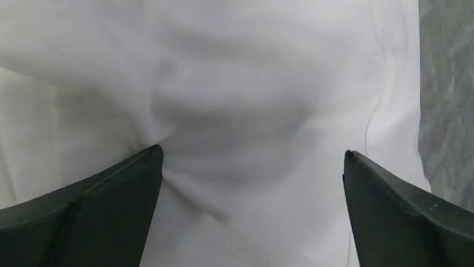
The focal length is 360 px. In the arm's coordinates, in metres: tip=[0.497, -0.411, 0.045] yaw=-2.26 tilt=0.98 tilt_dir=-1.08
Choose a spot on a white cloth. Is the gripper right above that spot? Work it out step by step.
White cloth: at (234, 29)
Spot straight below the gripper: (226, 150)
Error right in the image ≈ 0.002 m
Error up in the image ≈ 0.057 m
Image right, in the arm's axes = (cos(yaw), sin(yaw)) = (cos(-2.26), sin(-2.26)) = (-0.636, -0.772)
Image up, in the arm's axes = (-sin(yaw), cos(yaw)) = (0.772, -0.636)
Move = error right * image right + error up * image up = 0.002 * (-0.636, -0.772) + 0.057 * (0.772, -0.636) = (0.043, -0.038) m
Target = tip + move = (0.497, -0.411) + (0.043, -0.038) = (0.540, -0.449) m
Distance to move = sqrt(0.043^2 + (-0.038)^2) = 0.057 m
Lined up (within 0.02 m)? 0.057 >= 0.02, so no
